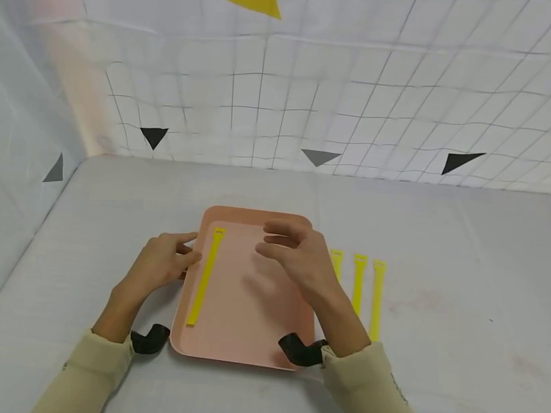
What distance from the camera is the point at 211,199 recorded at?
600mm

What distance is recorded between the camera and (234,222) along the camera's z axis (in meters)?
0.570

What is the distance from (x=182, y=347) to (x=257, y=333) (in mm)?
104

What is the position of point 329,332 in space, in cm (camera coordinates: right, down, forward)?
(5.8, 15.1, 35.4)

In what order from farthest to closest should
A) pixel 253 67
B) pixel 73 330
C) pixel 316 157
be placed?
1. pixel 316 157
2. pixel 253 67
3. pixel 73 330

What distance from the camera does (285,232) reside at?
441 millimetres

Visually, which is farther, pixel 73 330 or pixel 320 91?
pixel 320 91

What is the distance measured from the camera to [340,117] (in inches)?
22.74

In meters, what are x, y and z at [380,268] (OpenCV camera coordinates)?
(0.172, 0.114, 0.556)

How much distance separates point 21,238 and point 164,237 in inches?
9.89

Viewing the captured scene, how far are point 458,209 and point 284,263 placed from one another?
0.469 meters

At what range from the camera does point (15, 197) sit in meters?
0.420

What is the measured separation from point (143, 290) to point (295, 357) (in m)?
0.201

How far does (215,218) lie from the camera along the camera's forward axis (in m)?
0.560

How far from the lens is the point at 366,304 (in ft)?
1.668

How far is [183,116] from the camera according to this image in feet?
1.831

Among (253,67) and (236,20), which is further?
(253,67)

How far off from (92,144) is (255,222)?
37.8cm

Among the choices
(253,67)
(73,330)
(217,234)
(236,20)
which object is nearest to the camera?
(73,330)

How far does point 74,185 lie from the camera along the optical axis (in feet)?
1.940

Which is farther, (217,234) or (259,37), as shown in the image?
(217,234)

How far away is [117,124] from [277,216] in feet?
1.187

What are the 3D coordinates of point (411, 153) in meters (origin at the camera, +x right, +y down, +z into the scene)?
(0.254, -0.109, 0.654)
